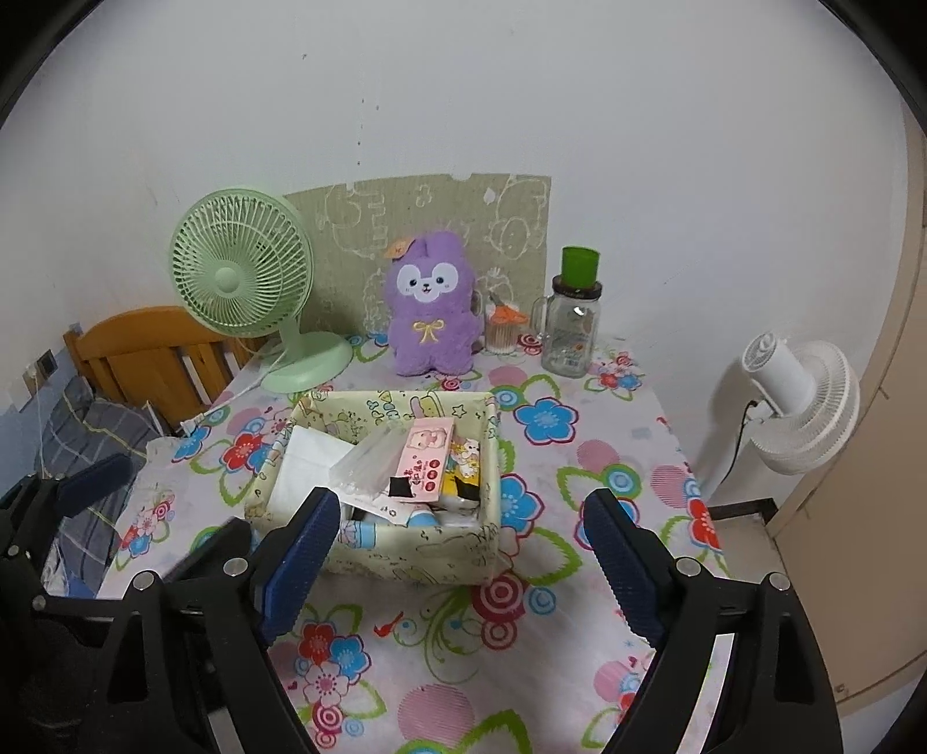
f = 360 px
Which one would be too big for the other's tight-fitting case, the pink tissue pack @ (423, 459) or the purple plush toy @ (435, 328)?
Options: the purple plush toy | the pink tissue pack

the purple plush toy

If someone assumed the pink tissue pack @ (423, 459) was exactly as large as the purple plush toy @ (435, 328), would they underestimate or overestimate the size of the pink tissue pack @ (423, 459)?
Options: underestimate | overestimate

overestimate

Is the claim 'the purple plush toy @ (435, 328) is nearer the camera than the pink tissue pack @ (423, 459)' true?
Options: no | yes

no

